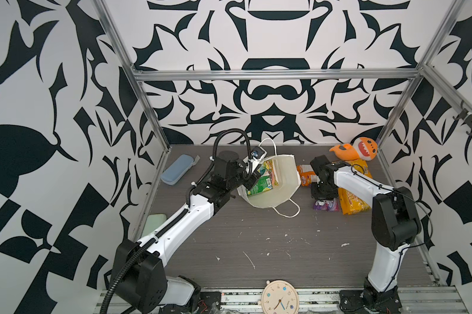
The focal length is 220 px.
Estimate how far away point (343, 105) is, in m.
1.10
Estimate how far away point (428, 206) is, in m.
0.91
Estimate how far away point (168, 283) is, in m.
0.52
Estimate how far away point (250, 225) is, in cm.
94.0
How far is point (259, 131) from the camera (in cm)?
121.4
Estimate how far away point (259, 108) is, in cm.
110.9
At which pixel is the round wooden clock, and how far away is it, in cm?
(277, 295), 74.9 cm
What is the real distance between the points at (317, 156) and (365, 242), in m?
0.40
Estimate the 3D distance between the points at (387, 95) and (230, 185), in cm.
87.6
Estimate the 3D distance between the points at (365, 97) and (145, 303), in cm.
112.5
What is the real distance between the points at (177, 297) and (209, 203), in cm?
27.5
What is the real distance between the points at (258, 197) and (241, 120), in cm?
42.0
